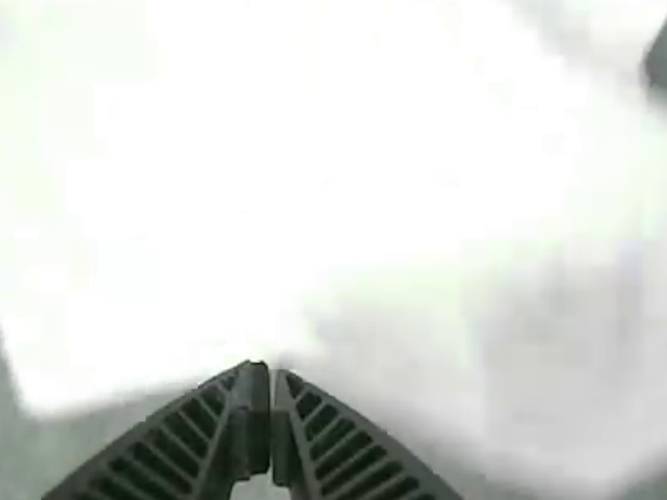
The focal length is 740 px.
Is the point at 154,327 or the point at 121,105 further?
the point at 154,327

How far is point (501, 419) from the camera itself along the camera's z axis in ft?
0.65

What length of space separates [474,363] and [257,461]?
0.266 feet

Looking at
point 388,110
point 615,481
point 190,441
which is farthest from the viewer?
point 615,481

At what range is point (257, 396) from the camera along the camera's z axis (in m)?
0.13

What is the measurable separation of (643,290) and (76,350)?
0.467ft

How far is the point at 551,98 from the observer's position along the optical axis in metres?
0.15

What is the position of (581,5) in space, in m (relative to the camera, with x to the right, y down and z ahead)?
(0.048, -0.047, 0.145)

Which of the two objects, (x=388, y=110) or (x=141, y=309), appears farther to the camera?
(x=141, y=309)

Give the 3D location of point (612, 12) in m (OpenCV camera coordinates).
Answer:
(0.054, -0.046, 0.145)

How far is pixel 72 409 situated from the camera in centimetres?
20.2

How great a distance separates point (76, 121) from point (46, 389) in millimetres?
79

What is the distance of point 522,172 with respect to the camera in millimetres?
162

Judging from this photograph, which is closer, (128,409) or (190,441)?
(190,441)

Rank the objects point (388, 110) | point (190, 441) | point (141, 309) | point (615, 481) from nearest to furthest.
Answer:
point (190, 441) → point (388, 110) → point (141, 309) → point (615, 481)

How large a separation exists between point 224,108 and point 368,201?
1.49 inches

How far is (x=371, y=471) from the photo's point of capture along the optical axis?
0.10m

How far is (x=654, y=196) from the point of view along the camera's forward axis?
0.537ft

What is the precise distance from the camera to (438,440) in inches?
7.94

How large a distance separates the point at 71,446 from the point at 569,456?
5.51 inches

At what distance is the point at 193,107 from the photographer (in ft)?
0.52

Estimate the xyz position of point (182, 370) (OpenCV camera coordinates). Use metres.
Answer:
(-0.040, 0.032, 0.194)

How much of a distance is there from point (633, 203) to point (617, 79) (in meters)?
0.03
